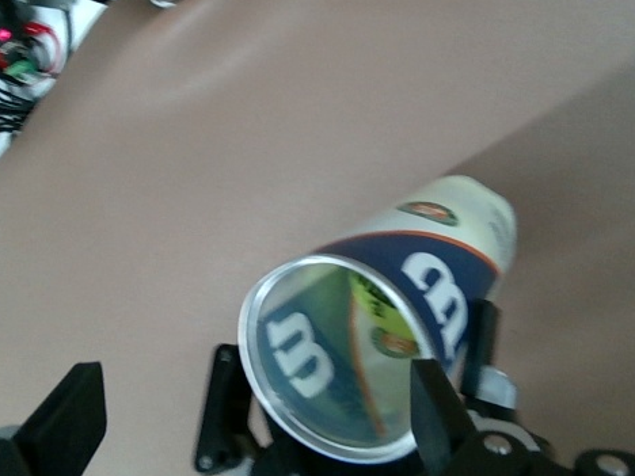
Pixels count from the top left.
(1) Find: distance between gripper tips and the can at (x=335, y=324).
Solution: 3.5 cm.
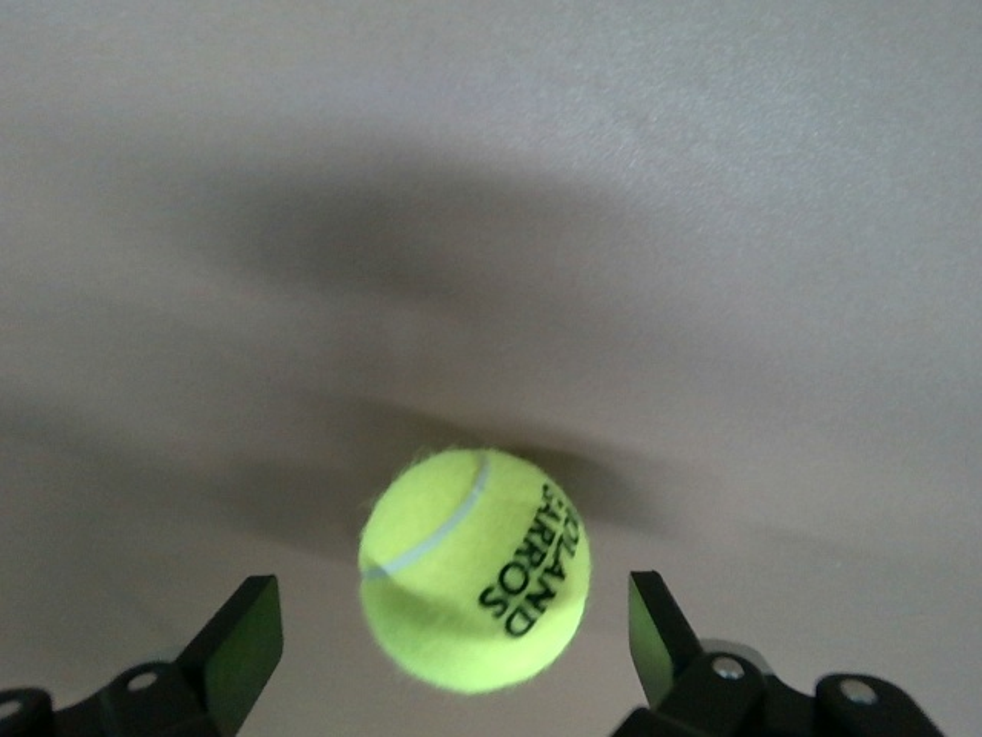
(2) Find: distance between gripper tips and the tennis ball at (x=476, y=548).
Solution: 2.4 cm.
